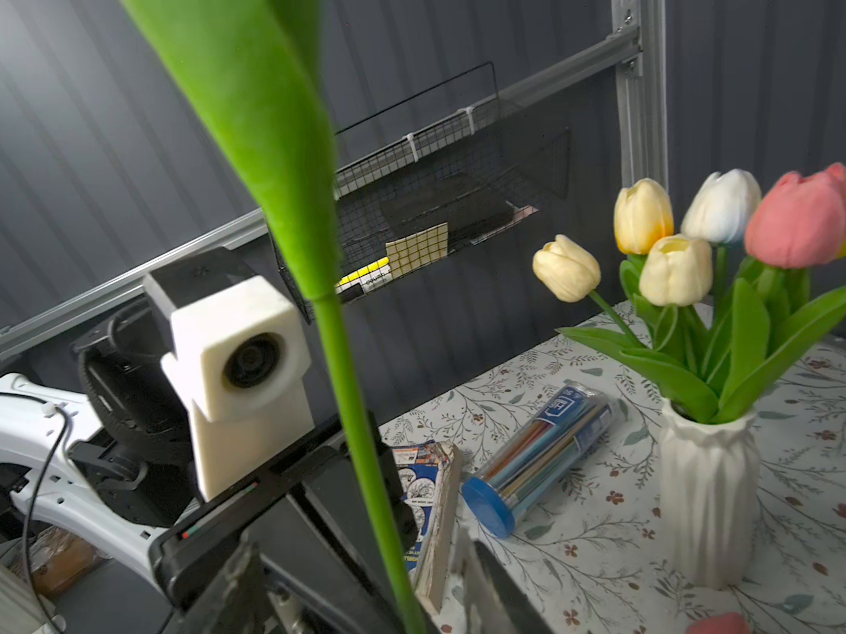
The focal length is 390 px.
Measured from the camera, the pink tulip seen at 799,223 is 18.7cm away.
For alignment with the pink tulip seen at 799,223, the direction of travel is right.
